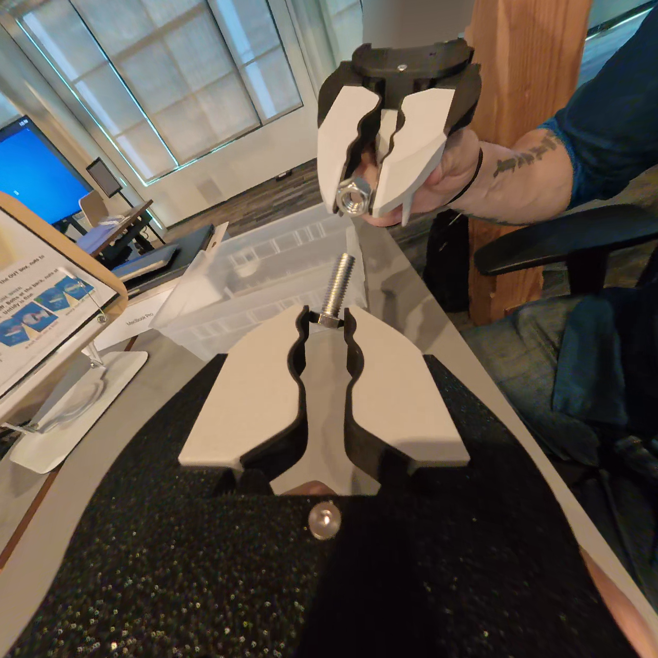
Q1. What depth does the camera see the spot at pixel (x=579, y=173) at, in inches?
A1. 12.9

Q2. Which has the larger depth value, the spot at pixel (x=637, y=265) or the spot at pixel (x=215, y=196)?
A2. spot at pixel (x=215, y=196)

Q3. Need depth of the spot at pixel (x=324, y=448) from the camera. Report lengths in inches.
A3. 10.9

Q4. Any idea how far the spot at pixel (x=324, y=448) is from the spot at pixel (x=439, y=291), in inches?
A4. 46.8

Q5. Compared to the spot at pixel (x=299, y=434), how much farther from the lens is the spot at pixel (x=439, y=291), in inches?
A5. 48.5

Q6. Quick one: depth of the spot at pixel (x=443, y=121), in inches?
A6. 5.7

